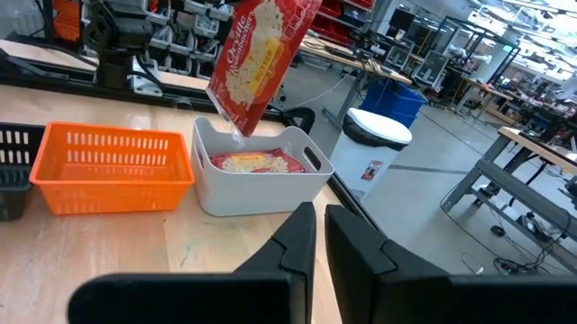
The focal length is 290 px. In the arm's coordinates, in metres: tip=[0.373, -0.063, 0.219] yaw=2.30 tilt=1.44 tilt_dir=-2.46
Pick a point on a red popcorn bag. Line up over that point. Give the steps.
Red popcorn bag: pixel (257, 55)
Spot straight below the gripper: below the image
Offset right in the image ~ -0.049 m
Offset up in the image ~ 0.236 m
Image right, in the arm's axes = (cos(yaw), sin(yaw)) = (cos(2.30), sin(2.30)) = (-0.666, 0.746)
Image up, in the arm's axes = (-sin(yaw), cos(yaw)) = (-0.746, -0.666)
Move = offset right * image right + offset up * image up = -0.049 * (-0.666, 0.746) + 0.236 * (-0.746, -0.666) = (-0.143, -0.194) m
Target = tip + move = (0.373, -0.063) + (-0.143, -0.194) = (0.230, -0.257) m
Length of the move = sqrt((-0.143)**2 + (-0.194)**2) = 0.241 m
Already lined up (within 0.02 m)? 0.241 >= 0.02, so no
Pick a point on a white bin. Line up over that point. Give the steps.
White bin: pixel (261, 184)
Spot straight below the gripper: below the image
Offset right in the image ~ -0.002 m
Offset up in the image ~ 0.227 m
Image right, in the arm's axes = (cos(yaw), sin(yaw)) = (cos(2.30), sin(2.30)) = (-0.666, 0.746)
Image up, in the arm's axes = (-sin(yaw), cos(yaw)) = (-0.746, -0.666)
Move = offset right * image right + offset up * image up = -0.002 * (-0.666, 0.746) + 0.227 * (-0.746, -0.666) = (-0.168, -0.153) m
Target = tip + move = (0.373, -0.063) + (-0.168, -0.153) = (0.205, -0.216) m
Length of the move = sqrt((-0.168)**2 + (-0.153)**2) = 0.227 m
Already lined up (within 0.02 m)? 0.227 >= 0.02, so no
